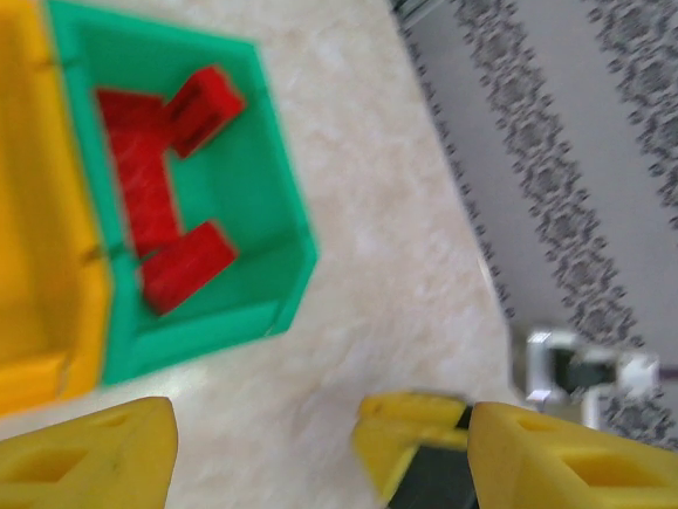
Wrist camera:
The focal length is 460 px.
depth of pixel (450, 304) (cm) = 48.6
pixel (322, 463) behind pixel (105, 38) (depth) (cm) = 10.5
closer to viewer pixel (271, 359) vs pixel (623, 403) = pixel (271, 359)
